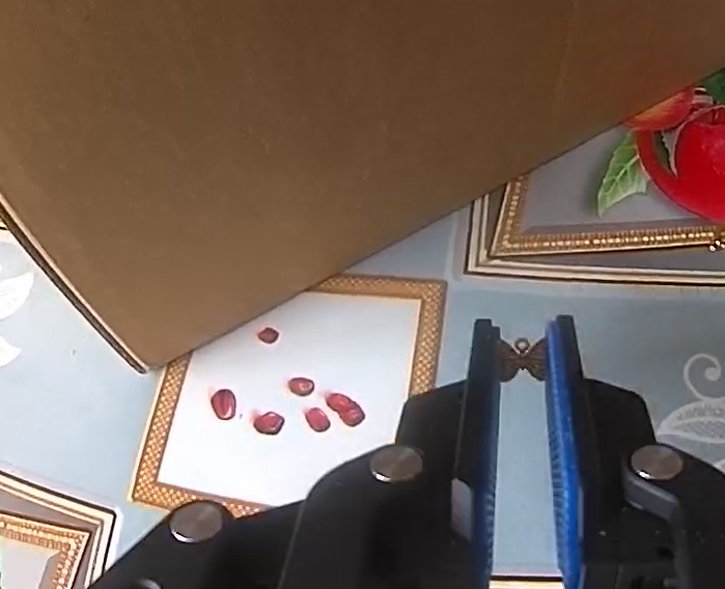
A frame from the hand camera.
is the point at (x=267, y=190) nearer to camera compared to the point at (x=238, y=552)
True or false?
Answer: False.
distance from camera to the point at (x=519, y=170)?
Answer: Approximately 167 millimeters.
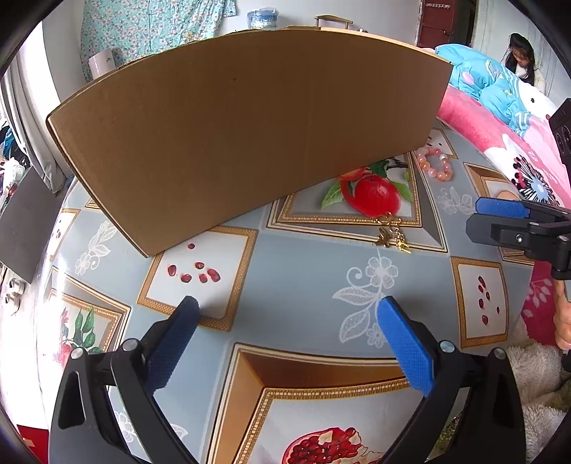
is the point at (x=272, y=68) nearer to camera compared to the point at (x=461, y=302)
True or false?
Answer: True.
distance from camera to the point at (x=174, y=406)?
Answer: Approximately 80 millimeters.
